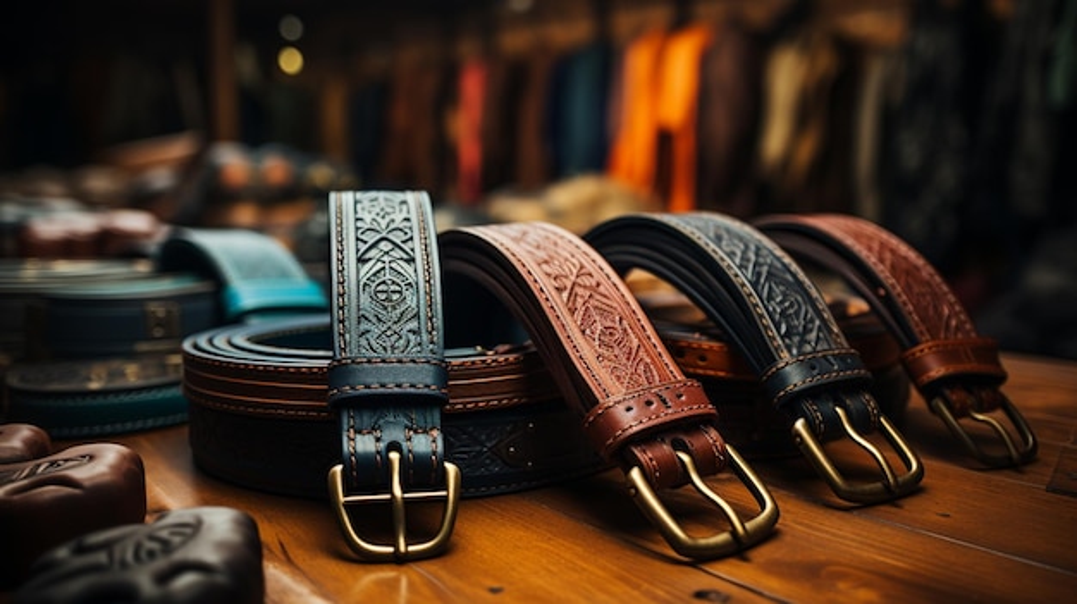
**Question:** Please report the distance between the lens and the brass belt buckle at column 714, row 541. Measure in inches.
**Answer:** roughly 16.8 inches

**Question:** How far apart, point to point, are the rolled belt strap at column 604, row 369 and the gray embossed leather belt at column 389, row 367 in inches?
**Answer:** roughly 3.1 inches

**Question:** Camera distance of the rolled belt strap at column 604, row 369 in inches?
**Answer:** roughly 18.3 inches

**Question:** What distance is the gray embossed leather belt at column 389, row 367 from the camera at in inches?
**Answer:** roughly 18.1 inches

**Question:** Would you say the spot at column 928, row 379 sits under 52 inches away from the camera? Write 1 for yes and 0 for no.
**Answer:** 1

